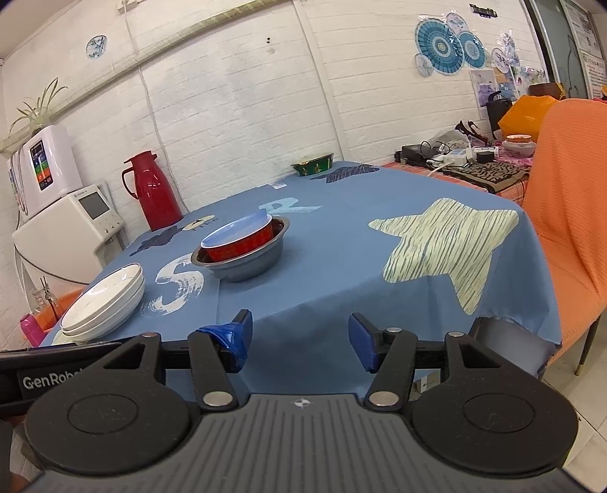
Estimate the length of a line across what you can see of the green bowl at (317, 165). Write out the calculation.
Real size ≈ 12.9 cm
Edge pixels: (297, 171), (332, 161)
Size in pixels = √((332 - 297)² + (171 - 161)²) = 36 px
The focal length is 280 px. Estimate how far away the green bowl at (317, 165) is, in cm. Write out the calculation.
Distance from the camera = focal length · real size / size in pixels = 280 · 12.9 / 36 = 100.3 cm
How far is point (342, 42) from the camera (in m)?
0.95
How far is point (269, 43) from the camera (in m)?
0.90
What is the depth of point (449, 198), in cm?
41.6
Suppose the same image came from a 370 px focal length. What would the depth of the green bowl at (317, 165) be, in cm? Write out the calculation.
Distance from the camera = focal length · real size / size in pixels = 370 · 12.9 / 36 = 132.6 cm
